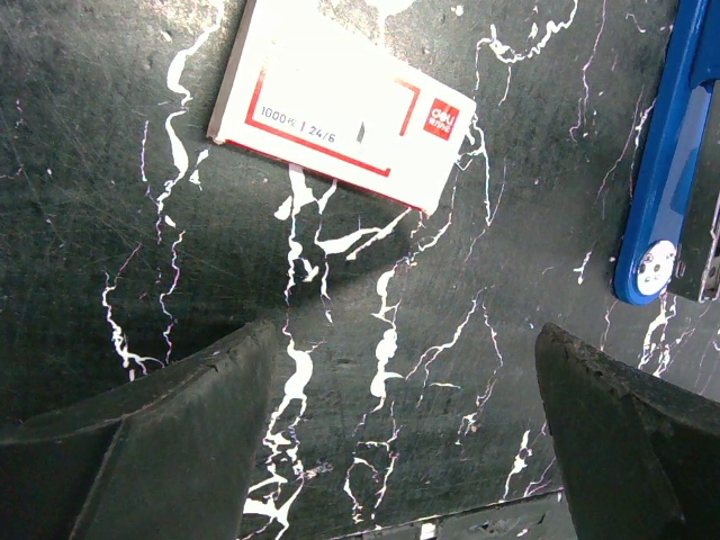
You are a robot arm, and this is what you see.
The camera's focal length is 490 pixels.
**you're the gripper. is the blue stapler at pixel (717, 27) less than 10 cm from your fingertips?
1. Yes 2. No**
2

